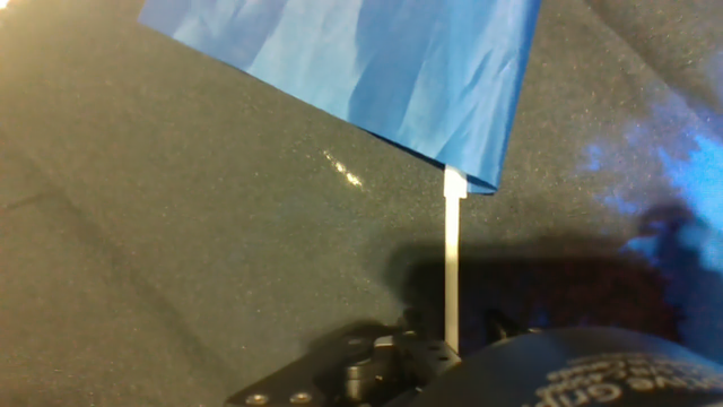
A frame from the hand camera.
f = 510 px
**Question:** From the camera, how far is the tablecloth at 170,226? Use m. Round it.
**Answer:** About 0.23 meters from the camera.

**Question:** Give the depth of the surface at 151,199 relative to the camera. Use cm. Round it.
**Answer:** Roughly 23 centimeters from the viewpoint.

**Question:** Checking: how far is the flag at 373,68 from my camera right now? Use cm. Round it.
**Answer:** That's 22 centimeters.

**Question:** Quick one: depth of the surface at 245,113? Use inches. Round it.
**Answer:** Close to 9 inches.

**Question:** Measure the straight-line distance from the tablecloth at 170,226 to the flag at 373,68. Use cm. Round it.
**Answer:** Roughly 11 centimeters in a straight line.

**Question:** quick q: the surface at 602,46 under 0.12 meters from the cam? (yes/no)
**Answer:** No.

